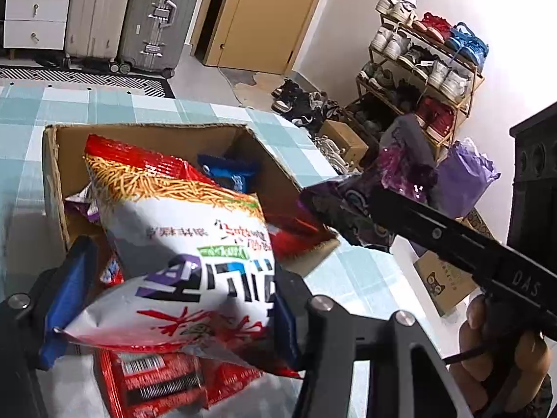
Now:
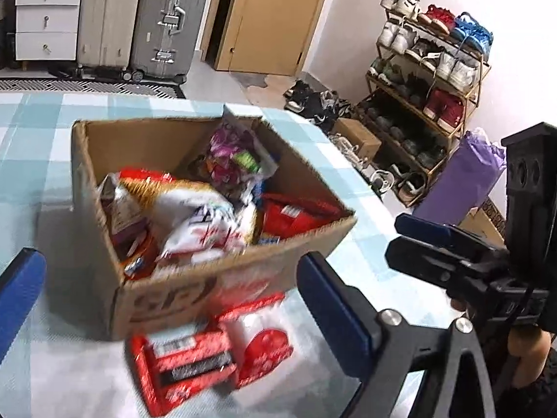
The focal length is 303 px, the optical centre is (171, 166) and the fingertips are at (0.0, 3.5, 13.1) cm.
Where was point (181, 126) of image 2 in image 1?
[160, 132]
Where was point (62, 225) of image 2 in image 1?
[34, 230]
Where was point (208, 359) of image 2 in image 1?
[177, 380]
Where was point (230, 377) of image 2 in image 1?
[198, 397]
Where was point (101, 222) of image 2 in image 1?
[64, 234]
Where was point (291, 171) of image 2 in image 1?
[273, 185]
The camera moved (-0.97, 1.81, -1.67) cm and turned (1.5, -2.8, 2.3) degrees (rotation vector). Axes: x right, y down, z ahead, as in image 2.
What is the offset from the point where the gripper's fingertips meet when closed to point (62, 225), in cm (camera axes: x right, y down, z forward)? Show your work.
Match in image 1: (34, 230)
Lens distortion: too large to triangulate
Depth ≈ 35.1 cm
Right of the camera ≈ -13.5 cm
Down from the camera ≈ 7.3 cm
Offset = (right, down, depth) − fingertips = (-13.5, 7.3, 35.1) − (0.0, 3.5, 13.1) = (-13.5, 3.8, 22.0) cm
Would closing now pinch that exact spot? no
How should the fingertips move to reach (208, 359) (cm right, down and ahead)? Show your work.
Match in image 1: (177, 380)
Lens distortion: too large to triangulate
Depth ≈ 22.2 cm
Right of the camera ≈ 3.2 cm
Down from the camera ≈ 16.7 cm
Offset = (right, down, depth) − fingertips = (3.2, 16.7, 22.2) − (0.0, 3.5, 13.1) = (3.2, 13.2, 9.1) cm
Would closing now pinch that exact spot? no
